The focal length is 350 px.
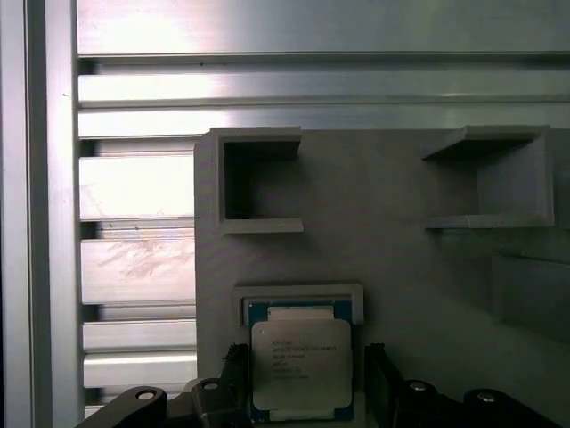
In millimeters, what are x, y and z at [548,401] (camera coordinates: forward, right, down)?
(170, 128, 89)

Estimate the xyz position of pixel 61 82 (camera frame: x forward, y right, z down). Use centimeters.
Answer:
(17.0, -10.8, -6.6)

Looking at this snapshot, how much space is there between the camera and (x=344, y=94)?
0.175m

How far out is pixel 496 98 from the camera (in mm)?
178

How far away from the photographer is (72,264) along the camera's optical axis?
6.66 inches

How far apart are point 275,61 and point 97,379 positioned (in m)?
0.178

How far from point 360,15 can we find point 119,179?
0.144 meters

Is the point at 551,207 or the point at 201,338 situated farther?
the point at 201,338

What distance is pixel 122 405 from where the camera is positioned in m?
0.102

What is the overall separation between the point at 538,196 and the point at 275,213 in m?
0.106

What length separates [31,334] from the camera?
167mm

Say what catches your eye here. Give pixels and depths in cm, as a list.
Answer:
- cpu (300, 366): 15.0 cm
- grey fixture block (383, 268): 16.8 cm

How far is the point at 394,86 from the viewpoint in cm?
17.6

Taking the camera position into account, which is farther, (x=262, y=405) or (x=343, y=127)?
(x=343, y=127)

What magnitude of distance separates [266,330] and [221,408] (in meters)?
0.055

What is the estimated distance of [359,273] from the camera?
16.8cm

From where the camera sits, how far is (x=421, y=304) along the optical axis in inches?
6.62
